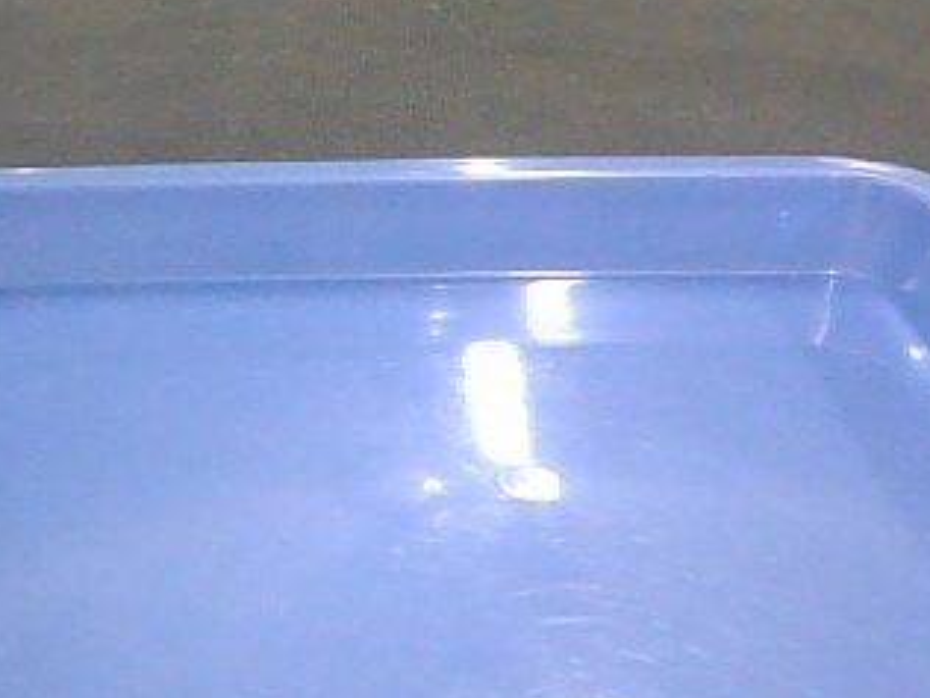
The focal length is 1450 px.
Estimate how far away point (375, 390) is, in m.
0.37
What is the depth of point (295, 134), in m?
0.57
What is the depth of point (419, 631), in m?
0.29
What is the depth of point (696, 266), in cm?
42.9
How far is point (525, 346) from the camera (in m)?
0.39
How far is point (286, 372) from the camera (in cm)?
38.5
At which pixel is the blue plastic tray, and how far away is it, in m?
(757, 513), 0.320 m
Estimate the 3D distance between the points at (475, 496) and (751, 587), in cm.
6.4
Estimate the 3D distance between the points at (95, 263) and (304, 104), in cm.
18.9
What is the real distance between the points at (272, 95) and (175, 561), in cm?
32.9
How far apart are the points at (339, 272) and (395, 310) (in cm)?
2.7
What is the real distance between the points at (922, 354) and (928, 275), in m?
0.03
